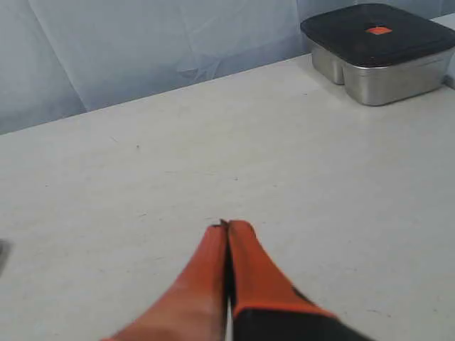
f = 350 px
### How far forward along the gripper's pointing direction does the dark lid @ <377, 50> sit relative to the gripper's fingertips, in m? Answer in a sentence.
For the fingertips to be even with the dark lid @ <377, 50>, the arm must advance 0.372 m.

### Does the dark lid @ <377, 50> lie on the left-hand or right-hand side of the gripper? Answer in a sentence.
The side of the gripper that the dark lid @ <377, 50> is on is the right.

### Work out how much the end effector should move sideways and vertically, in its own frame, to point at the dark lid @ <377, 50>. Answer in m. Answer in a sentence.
Aligning the claw with the dark lid @ <377, 50> in the end effector's frame takes 0.197 m right and 0.042 m up.

